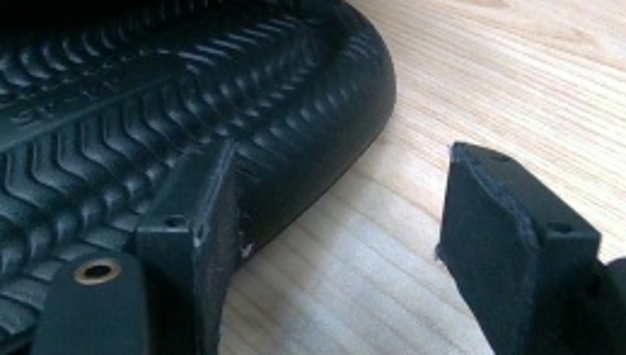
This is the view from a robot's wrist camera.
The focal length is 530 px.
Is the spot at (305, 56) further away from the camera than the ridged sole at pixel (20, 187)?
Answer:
yes
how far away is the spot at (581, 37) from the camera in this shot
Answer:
21.1 cm
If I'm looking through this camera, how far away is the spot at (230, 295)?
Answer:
14.2 cm
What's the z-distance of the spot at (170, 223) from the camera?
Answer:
7.2 cm
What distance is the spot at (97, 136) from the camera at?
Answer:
10.3 cm
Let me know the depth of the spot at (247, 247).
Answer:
11.6 cm
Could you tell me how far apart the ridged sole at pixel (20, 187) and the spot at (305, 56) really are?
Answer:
9.3 cm
